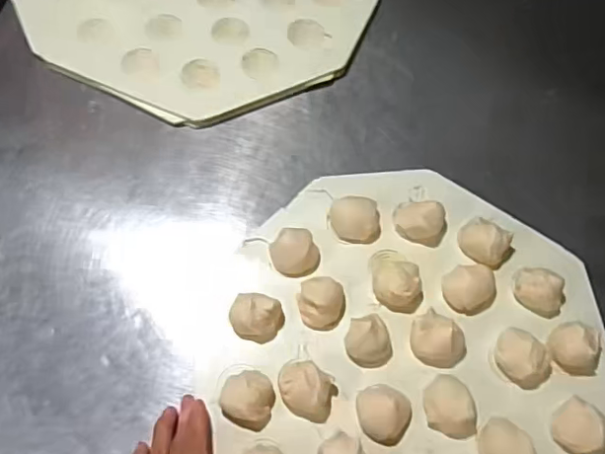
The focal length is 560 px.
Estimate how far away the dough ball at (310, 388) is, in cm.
49.8
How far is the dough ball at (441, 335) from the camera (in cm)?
51.6
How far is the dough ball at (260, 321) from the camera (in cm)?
52.1
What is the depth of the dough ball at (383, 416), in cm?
49.2
